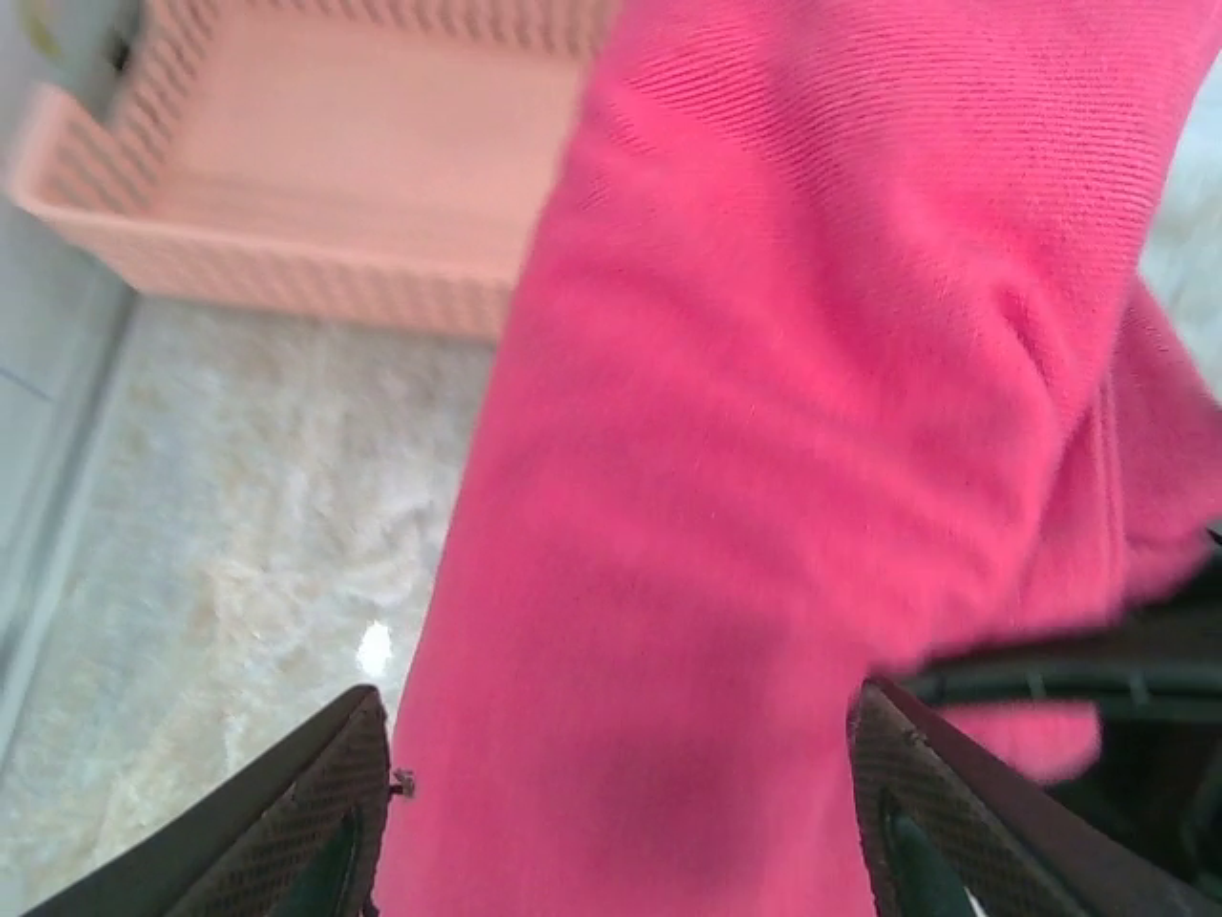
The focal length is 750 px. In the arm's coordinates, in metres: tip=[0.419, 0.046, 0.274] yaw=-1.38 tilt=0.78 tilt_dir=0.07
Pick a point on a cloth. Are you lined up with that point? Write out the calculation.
Cloth: pixel (800, 478)
Spot straight below the gripper: (595, 717)
Error right in the picture: about 0.035 m
Error up in the picture: about 0.040 m
Picture right, in the arm's axes = (cos(yaw), sin(yaw)) = (cos(-1.38), sin(-1.38)) = (0.190, -0.982)
Picture up, in the arm's axes = (-sin(yaw), cos(yaw)) = (0.982, 0.190)
Move = error right * picture right + error up * picture up = 0.035 * (0.190, -0.982) + 0.040 * (0.982, 0.190) = (0.046, -0.027) m
New position = tip + move = (0.419, 0.046) + (0.046, -0.027) = (0.465, 0.019) m
Length of the move = sqrt(0.046^2 + (-0.027)^2) = 0.053 m
Lined up (within 0.02 m)? 0.053 >= 0.02, so no
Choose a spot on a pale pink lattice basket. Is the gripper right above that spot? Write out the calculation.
Pale pink lattice basket: pixel (287, 172)
Spot straight below the gripper: (595, 717)
Error right in the picture: about -0.155 m
Error up in the picture: about 0.288 m
Picture right, in the arm's axes = (cos(yaw), sin(yaw)) = (cos(-1.38), sin(-1.38)) = (0.190, -0.982)
Picture up, in the arm's axes = (-sin(yaw), cos(yaw)) = (0.982, 0.190)
Move = error right * picture right + error up * picture up = -0.155 * (0.190, -0.982) + 0.288 * (0.982, 0.190) = (0.253, 0.207) m
New position = tip + move = (0.419, 0.046) + (0.253, 0.207) = (0.672, 0.253) m
Length of the move = sqrt(0.253^2 + 0.207^2) = 0.327 m
Lined up (within 0.02 m)? 0.327 >= 0.02, so no
